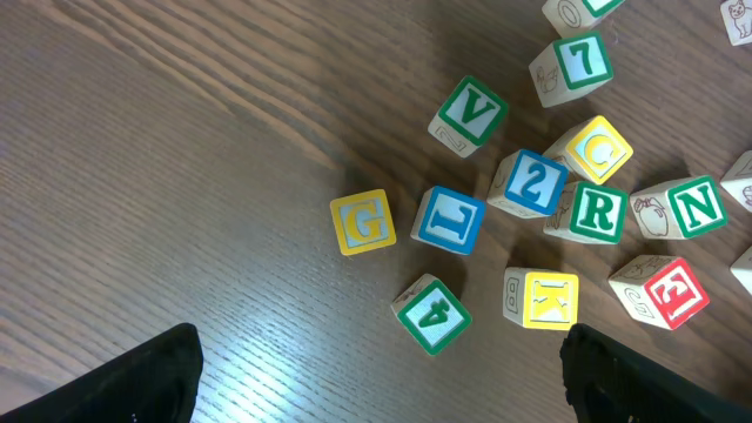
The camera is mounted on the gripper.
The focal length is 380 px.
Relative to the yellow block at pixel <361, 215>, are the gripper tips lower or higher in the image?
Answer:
Lower.
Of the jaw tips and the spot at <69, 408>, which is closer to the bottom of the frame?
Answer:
The spot at <69, 408>.
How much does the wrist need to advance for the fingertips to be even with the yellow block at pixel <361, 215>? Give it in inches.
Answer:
Roughly 4.3 inches.
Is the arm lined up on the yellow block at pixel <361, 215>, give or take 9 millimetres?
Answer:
no
